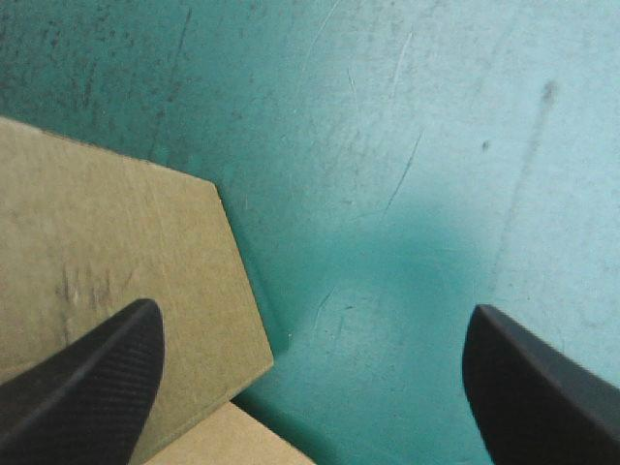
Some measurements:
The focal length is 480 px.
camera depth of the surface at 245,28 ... 26.4 cm.
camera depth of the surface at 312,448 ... 25.9 cm.
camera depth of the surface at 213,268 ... 22.6 cm.
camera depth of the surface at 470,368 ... 11.7 cm.
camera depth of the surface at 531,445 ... 9.0 cm.
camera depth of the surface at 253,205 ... 26.4 cm.
